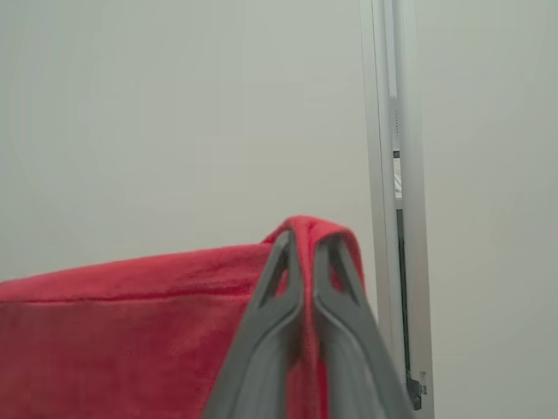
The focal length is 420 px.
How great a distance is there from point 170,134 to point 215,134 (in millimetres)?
90

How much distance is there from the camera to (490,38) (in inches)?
22.36

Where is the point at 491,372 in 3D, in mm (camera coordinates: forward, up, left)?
(569, -226, -294)

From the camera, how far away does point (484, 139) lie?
577 mm

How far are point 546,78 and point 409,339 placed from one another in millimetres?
414

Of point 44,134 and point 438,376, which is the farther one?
point 44,134

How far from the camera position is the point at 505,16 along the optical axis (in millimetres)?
559

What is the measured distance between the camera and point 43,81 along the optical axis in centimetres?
87.2

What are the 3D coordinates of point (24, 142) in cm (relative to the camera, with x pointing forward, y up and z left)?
(89.5, 13.8, 52.6)

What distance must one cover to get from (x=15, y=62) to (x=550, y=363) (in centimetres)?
110.8

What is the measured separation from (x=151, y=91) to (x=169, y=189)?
0.181 m

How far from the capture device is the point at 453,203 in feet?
1.951

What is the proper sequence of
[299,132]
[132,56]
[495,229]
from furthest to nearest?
1. [132,56]
2. [299,132]
3. [495,229]

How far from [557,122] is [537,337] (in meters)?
0.290

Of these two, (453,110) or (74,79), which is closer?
(453,110)

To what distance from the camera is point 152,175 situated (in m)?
0.774

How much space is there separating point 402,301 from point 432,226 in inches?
4.79

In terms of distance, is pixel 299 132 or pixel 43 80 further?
pixel 43 80

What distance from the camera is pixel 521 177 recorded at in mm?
558

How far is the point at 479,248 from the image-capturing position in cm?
58.0

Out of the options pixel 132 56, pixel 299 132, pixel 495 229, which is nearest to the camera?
pixel 495 229

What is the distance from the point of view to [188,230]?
29.55 inches

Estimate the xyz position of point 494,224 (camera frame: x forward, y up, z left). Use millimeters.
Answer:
(572, -20, -299)
